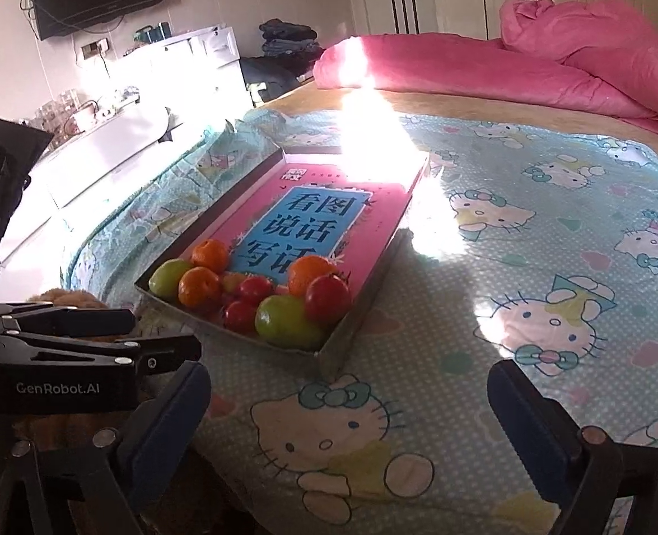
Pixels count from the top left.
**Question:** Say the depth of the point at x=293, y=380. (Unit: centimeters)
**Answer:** It's 25cm away.

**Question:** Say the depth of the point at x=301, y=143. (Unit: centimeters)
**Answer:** It's 57cm away.

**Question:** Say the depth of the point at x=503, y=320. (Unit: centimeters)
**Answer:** It's 24cm away.

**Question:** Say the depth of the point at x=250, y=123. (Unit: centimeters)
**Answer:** It's 65cm away.

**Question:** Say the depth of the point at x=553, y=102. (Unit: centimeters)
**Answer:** It's 59cm away.

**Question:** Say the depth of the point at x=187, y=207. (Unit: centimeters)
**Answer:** It's 48cm away.

